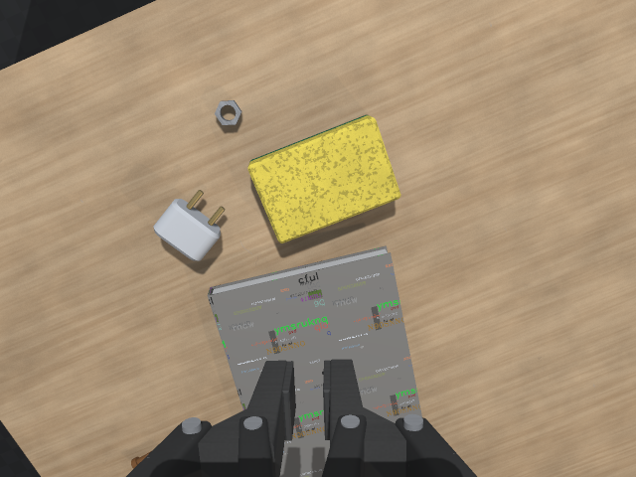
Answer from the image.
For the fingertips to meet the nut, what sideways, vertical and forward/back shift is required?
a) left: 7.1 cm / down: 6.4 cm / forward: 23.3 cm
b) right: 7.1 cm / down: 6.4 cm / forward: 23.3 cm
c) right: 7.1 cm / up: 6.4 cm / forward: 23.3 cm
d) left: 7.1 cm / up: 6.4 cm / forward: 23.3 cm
d) left: 7.1 cm / up: 6.4 cm / forward: 23.3 cm
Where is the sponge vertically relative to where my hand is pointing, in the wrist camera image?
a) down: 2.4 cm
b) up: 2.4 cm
b) up: 2.4 cm
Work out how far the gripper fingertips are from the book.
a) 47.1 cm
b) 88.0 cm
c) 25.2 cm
c) 25.2 cm
